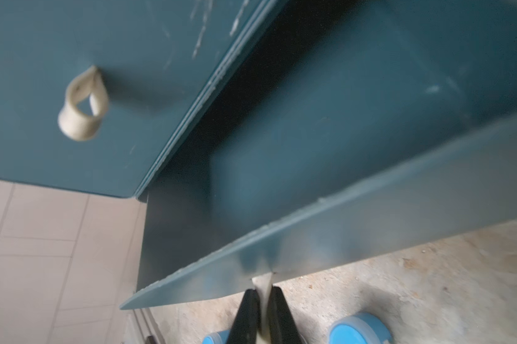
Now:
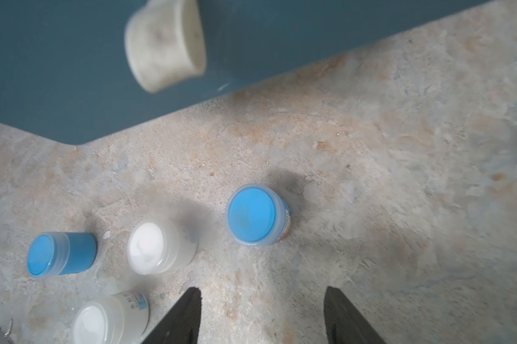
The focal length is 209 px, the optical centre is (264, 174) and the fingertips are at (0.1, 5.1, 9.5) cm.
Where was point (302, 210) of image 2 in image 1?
[404, 334]
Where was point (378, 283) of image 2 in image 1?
out of view
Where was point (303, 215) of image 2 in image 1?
[406, 340]
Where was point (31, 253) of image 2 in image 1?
out of view
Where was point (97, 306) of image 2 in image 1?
out of view
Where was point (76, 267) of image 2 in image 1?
out of view
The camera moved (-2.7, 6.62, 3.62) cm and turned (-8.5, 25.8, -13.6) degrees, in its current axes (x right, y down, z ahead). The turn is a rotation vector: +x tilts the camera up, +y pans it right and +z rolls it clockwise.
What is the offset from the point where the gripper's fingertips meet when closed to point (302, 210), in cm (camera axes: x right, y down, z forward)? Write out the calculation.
Match in image 1: (404, 334)
Lens distortion: small, but non-square pixels can throw off triangulation
Estimated depth ≈ 14.1 cm
Right of the camera = (x - centre x) * depth / focal length = (302 - 264) * 14.1 / 209 = 2.6 cm
Down from the camera = (y - centre y) * depth / focal length = (210 - 174) * 14.1 / 209 = 2.4 cm
Offset = (right, down, depth) - fingertips = (2.6, 2.4, 14.1) - (0.1, 5.1, 9.5) = (2.5, -2.7, 4.6) cm
Between the fingers? no
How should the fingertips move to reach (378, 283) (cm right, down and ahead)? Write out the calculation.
Match in image 1: out of view, so can't triangulate
Estimated depth ≈ 11.9 cm
Right of the camera ≈ 6.6 cm
Down from the camera ≈ 5.8 cm
Offset = (right, down, depth) - fingertips = (6.6, 5.8, 11.9) - (0.1, 5.1, 9.5) = (6.5, 0.7, 2.4) cm
Between the fingers? no
